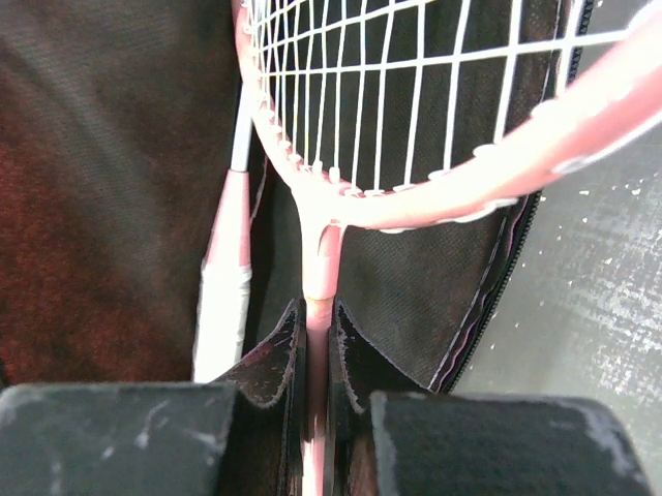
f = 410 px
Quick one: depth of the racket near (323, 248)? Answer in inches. The racket near (323, 248) sits about 4.2 in away.
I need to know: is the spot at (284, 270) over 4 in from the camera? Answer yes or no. Yes
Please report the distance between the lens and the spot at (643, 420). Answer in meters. The depth is 0.169 m.
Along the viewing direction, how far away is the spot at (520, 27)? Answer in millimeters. The spot at (520, 27) sits about 167 mm away.
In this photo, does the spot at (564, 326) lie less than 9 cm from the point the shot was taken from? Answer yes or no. No
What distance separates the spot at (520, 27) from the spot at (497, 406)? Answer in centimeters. Straight line: 18.3 cm.
